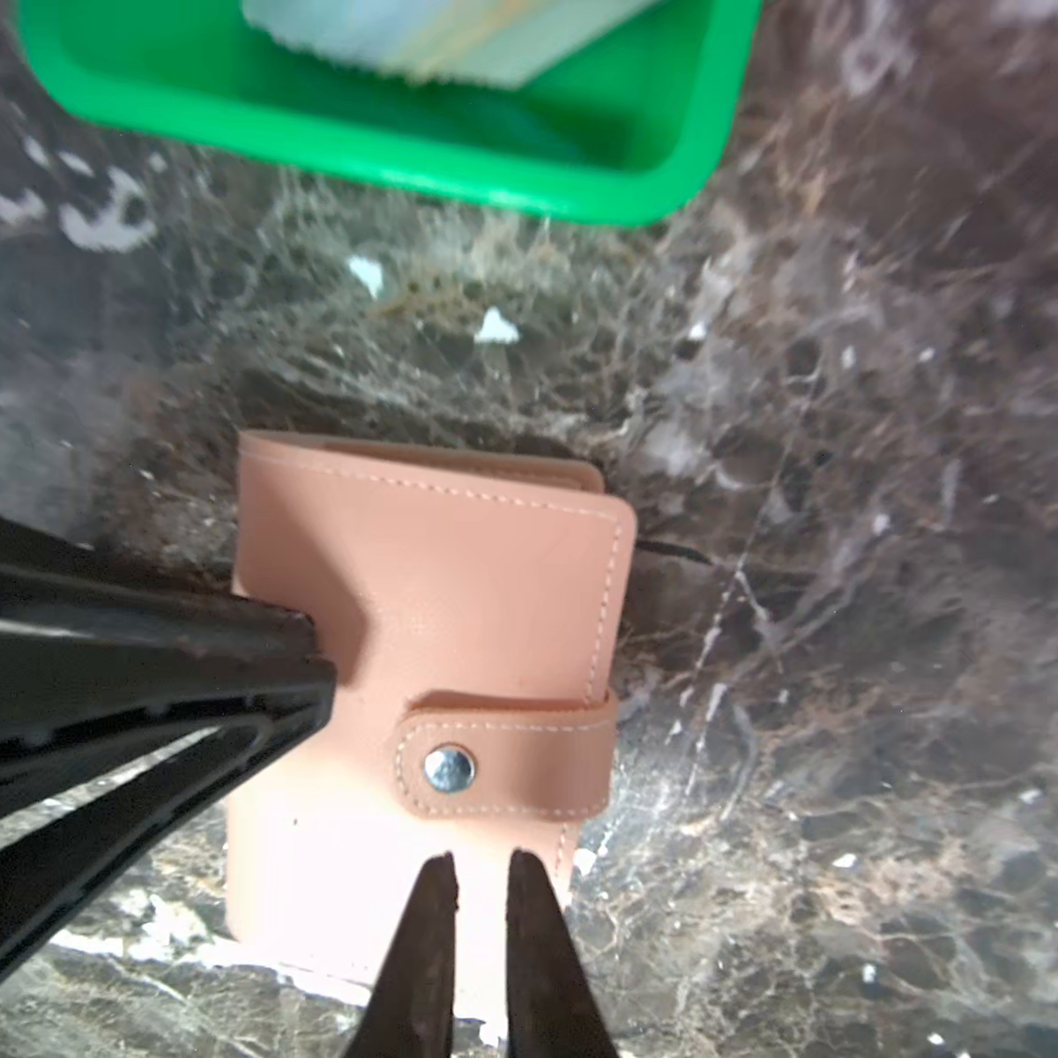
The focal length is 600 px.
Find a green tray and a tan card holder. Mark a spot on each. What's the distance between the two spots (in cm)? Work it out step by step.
Green tray: at (597, 145), depth ≈ 11.0 cm
Tan card holder: at (450, 563), depth ≈ 11.1 cm
Offset across the image ≈ 7.8 cm
Depth offset = 11.1 - 11.0 = 0.1 cm
Total distance = sqrt(offset across the image^2 + depth offset^2) = sqrt(7.8^2 + 0.1^2) = 7.8 cm
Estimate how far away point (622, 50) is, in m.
0.11
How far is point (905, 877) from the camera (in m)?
0.13
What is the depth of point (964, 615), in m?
0.12
